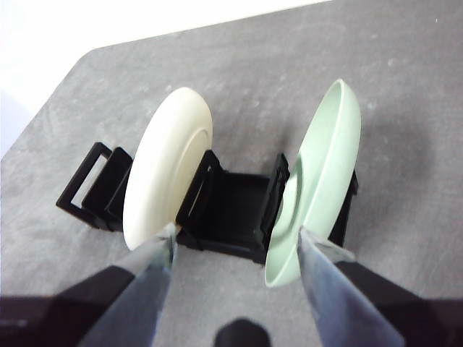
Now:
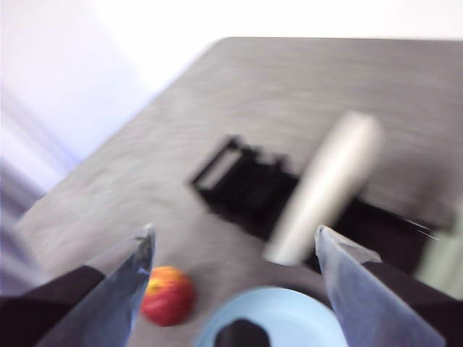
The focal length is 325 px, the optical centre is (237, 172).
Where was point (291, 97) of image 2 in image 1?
[158, 93]
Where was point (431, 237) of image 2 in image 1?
[286, 185]
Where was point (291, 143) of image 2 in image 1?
hidden
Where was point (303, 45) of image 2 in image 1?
[163, 42]
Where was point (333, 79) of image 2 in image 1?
[193, 67]
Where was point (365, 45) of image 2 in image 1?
[216, 30]
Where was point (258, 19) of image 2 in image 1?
[114, 25]
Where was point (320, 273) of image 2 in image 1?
[202, 251]
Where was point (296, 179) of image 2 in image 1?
hidden
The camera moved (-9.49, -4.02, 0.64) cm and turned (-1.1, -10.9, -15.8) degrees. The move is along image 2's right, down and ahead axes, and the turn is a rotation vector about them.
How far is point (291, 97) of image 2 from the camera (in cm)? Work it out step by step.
Same point in image 1: (158, 93)
Lens distortion: small
Corrected for the turn = (158, 93) rotated by (1.1, 10.9, 15.8) degrees = (245, 78)
Shift in x = 245 - 291 = -46 px
Pixels from centre = 245 - 237 = 8 px
Depth = (focal length * move right - pixels from centre * move ahead) / shift = (325 * (-9.49) - 8 * 0.64) / (-46) = (-3084.25 - 5.12) / (-46) = -3089.37 / (-46) = 67.2 cm
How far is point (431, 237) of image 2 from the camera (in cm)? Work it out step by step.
Same point in image 1: (286, 185)
Lens distortion: small
Corrected for the turn = (286, 185) rotated by (1.1, 10.9, 15.8) degrees = (346, 201)
Shift in x = 346 - 431 = -85 px
Pixels from centre = 346 - 237 = 109 px
Depth = (focal length * move right - pixels from centre * move ahead) / shift = (325 * (-9.49) - 109 * 0.64) / (-85) = (-3084.25 - 69.76) / (-85) = -3154.01 / (-85) = 37.1 cm
